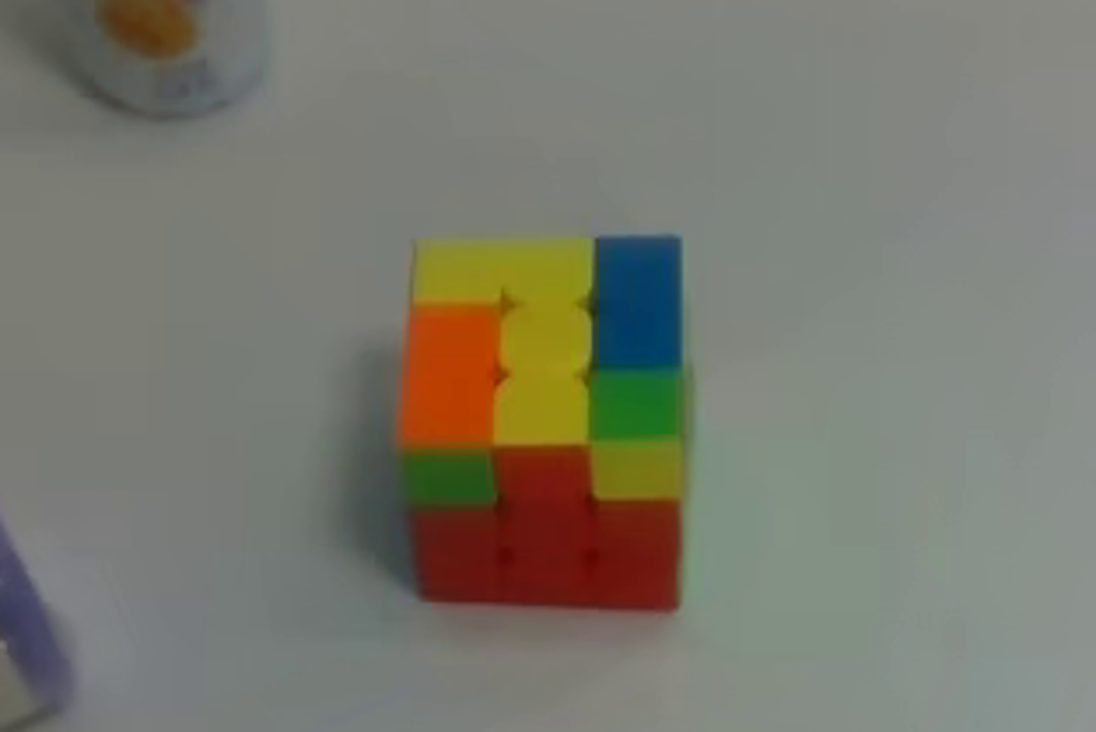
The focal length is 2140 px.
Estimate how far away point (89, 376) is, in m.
0.495
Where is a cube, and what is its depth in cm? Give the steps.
Pixel: (551, 383)
Edges: (536, 603), (552, 239)
Size in pixels = sqrt((552 - 536)**2 + (603 - 239)**2) = 364 px
Actual size ~ 7.5 cm
Distance = focal length * actual size / size in pixels = 2140 * 7.5 / 364 = 44.1 cm
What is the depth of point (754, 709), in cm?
44.1
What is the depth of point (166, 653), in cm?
45.3
